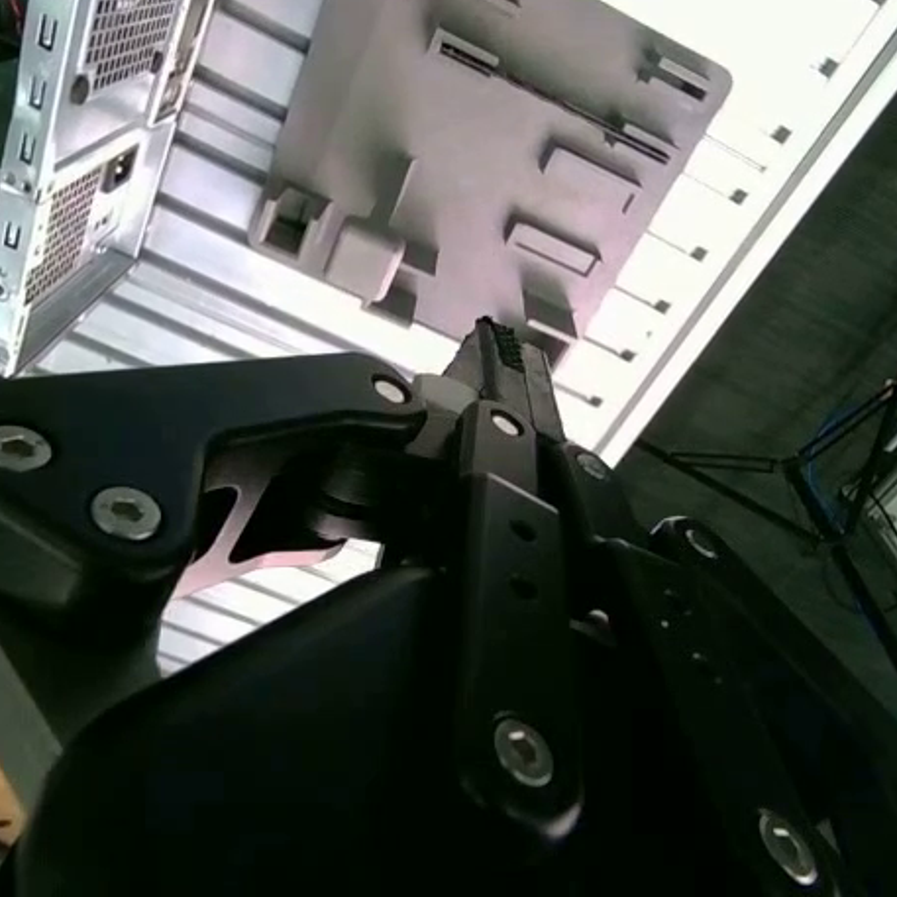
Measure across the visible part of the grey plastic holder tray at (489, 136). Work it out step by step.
Physical size ~ 21.5 cm
Edges: (306, 59), (640, 234)
Size in pixels = sqrt((640 - 306)**2 + (234 - 59)**2) = 377 px
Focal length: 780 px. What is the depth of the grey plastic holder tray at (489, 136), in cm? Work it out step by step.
Depth = focal length * physical size / size in pixels = 780 * 21.5 / 377 = 44.5 cm
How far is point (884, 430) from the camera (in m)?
1.249
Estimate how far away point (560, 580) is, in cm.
8.9
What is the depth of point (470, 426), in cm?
11.7
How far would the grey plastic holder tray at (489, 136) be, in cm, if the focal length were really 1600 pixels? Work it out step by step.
Depth = focal length * physical size / size in pixels = 1600 * 21.5 / 377 = 91.2 cm
